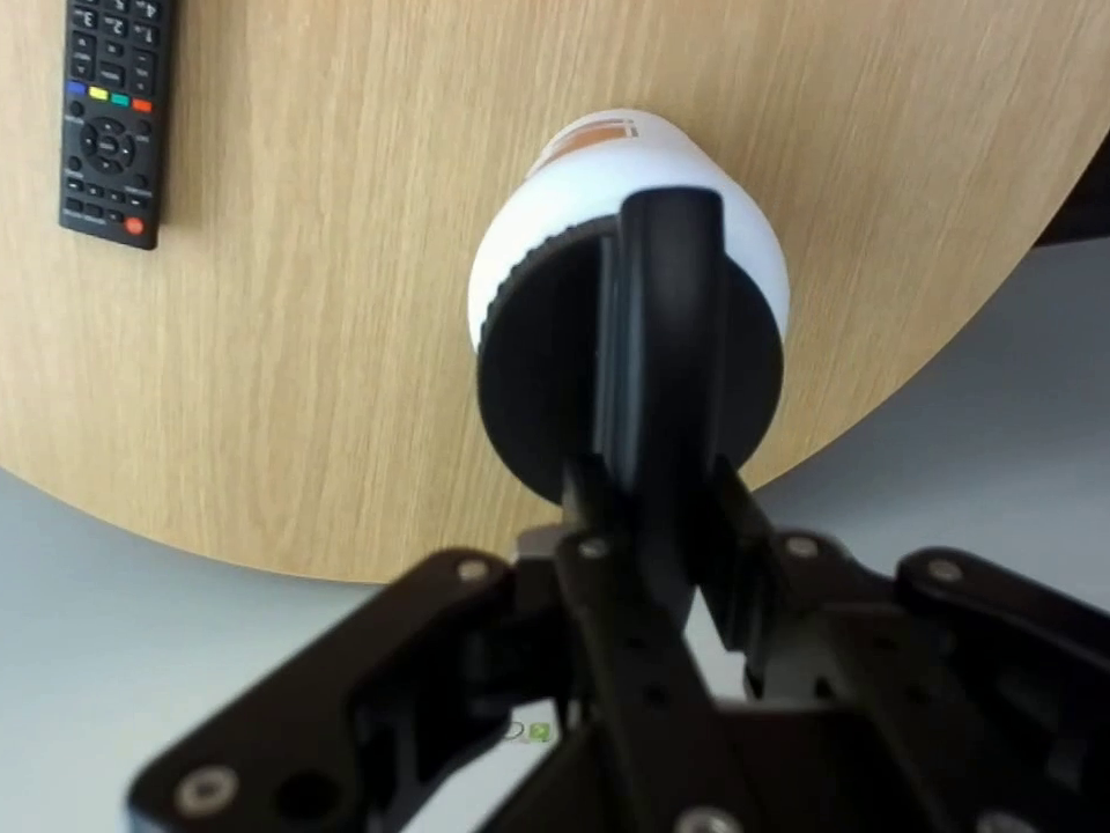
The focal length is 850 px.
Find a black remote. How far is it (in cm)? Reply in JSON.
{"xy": [132, 102], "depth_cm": 40.5}
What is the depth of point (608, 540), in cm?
13.1
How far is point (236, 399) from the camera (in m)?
0.493
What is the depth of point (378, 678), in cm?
9.8
